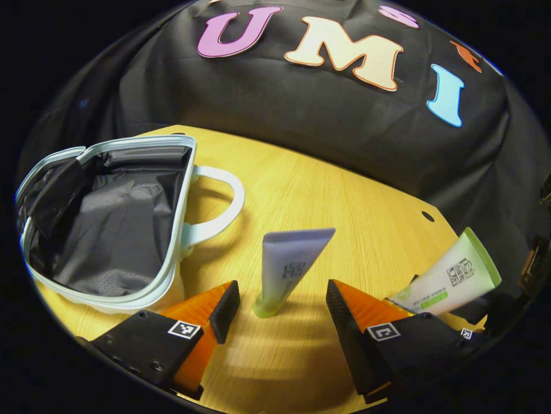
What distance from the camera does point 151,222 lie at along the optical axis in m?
0.186

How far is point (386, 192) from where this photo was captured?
1.499ft

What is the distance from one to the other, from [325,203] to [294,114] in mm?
333

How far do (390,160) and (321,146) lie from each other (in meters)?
0.222

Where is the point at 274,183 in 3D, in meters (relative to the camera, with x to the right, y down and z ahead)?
(-0.002, -0.051, 0.345)

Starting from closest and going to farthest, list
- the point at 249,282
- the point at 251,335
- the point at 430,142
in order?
the point at 251,335
the point at 249,282
the point at 430,142

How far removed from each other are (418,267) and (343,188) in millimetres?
252

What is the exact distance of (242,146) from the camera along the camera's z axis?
49.6 centimetres

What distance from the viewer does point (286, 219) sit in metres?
0.261

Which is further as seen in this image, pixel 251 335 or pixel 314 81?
pixel 314 81

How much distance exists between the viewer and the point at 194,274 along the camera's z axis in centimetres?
16.2

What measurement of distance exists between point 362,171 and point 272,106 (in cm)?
35.5

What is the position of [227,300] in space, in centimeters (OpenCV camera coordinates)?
(-3.4, 7.3, 10.9)

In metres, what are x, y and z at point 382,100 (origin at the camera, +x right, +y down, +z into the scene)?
(0.292, -0.343, 0.367)

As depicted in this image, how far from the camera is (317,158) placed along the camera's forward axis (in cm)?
54.0

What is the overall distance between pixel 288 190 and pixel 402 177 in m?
0.411

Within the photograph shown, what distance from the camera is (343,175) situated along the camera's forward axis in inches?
18.79

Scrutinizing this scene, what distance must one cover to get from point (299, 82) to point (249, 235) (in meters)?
0.481

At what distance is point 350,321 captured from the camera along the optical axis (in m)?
0.078

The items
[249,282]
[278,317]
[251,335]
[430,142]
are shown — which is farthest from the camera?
[430,142]

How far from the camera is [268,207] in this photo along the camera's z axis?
0.908ft

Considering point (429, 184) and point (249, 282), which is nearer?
point (249, 282)
